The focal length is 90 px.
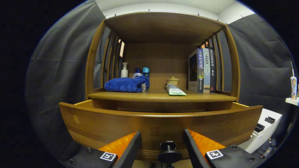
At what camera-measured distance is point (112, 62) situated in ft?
1.725

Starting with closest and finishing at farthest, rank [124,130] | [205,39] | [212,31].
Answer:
1. [124,130]
2. [212,31]
3. [205,39]

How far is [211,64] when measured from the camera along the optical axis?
0.386m

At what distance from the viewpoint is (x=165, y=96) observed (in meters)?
0.307

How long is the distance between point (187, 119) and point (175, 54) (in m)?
0.593

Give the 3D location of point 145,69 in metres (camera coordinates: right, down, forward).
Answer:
(-0.023, -0.102, 0.594)

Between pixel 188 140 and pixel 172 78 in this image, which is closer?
pixel 188 140

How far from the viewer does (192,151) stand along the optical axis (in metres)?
0.072

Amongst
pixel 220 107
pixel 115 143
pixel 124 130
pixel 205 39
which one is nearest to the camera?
pixel 115 143

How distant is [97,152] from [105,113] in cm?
9.6

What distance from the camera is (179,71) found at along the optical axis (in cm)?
62.3

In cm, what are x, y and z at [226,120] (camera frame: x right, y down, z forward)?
(14.9, 7.7, 12.6)

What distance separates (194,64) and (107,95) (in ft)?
1.435

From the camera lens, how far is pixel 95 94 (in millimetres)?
319

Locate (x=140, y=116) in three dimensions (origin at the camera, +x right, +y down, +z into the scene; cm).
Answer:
(-1.5, 5.9, 14.3)

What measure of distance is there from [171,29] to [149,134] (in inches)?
21.42

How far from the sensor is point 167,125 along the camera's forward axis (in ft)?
0.455

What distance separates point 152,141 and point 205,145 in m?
0.097

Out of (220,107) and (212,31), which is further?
(212,31)

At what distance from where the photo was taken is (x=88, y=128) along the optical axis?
0.155 metres

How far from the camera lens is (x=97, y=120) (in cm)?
15.2

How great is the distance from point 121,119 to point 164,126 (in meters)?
0.073

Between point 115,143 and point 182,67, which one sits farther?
point 182,67
